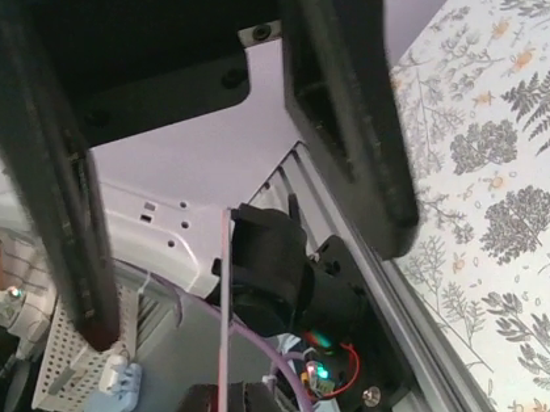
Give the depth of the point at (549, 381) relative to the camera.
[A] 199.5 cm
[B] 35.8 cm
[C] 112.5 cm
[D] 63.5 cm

B

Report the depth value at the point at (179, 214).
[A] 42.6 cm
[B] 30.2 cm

A

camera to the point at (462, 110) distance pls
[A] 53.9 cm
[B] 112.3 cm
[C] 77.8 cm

A

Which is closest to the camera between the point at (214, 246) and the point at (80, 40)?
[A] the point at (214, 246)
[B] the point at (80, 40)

B

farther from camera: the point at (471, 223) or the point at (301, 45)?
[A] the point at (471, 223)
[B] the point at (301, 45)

A

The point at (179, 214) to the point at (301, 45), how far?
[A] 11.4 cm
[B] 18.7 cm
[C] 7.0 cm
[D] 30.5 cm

D

